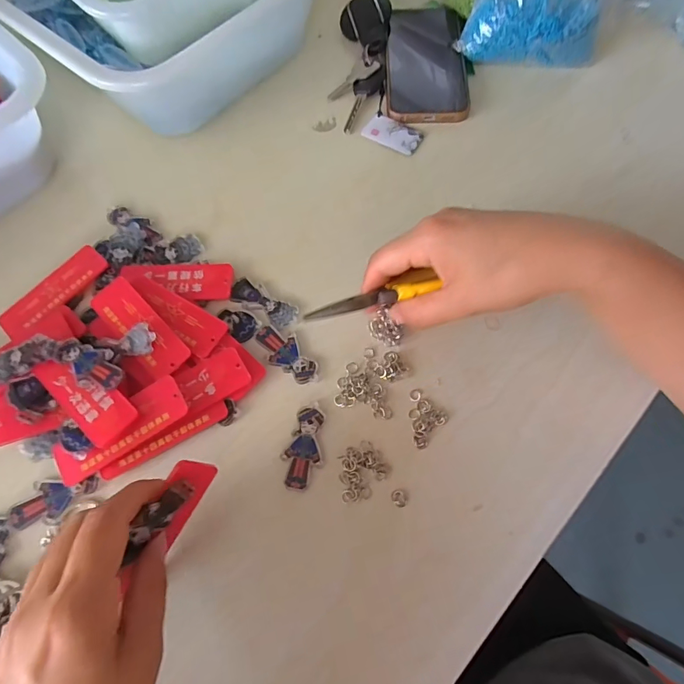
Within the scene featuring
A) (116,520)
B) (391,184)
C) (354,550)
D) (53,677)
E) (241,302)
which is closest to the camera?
(53,677)

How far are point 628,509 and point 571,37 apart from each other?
95.1cm

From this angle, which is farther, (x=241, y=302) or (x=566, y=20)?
(x=566, y=20)

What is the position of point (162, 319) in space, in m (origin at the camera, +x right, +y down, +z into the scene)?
(-0.125, -0.016, 0.293)

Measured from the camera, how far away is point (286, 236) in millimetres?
335

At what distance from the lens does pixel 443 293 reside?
238mm

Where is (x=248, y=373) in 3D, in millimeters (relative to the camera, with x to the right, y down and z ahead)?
(-62, 21, 279)

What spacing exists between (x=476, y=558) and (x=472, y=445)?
0.210 ft

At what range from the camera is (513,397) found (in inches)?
10.86

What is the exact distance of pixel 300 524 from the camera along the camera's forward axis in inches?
9.86

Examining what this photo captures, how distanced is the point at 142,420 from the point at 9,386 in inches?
3.77

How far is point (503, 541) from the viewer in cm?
24.4

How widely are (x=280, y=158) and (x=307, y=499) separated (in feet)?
0.916

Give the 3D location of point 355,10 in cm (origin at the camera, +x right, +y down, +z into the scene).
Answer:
(1.3, -32.6, 41.4)

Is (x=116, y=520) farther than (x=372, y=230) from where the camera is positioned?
No

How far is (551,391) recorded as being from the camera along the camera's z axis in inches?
10.83

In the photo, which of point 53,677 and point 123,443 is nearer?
point 53,677

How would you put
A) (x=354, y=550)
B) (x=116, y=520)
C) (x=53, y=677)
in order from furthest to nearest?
1. (x=354, y=550)
2. (x=116, y=520)
3. (x=53, y=677)

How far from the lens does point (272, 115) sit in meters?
0.383

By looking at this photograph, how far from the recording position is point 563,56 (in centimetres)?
38.1

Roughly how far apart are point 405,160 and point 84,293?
276mm

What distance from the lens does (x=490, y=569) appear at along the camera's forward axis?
0.238 meters

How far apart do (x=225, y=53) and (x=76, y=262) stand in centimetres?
20.1
